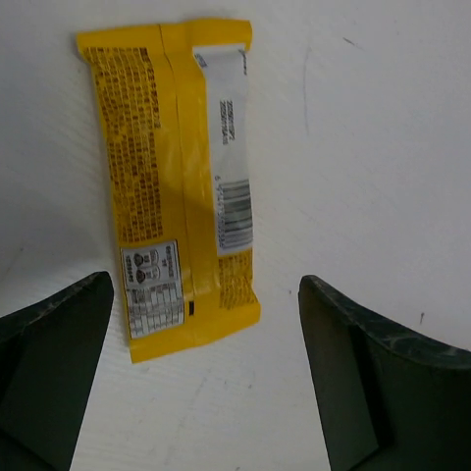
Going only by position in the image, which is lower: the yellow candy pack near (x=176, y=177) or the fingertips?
In the image, the fingertips appear lower than the yellow candy pack near (x=176, y=177).
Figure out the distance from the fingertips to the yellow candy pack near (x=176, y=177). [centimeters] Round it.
Distance is 4 cm.
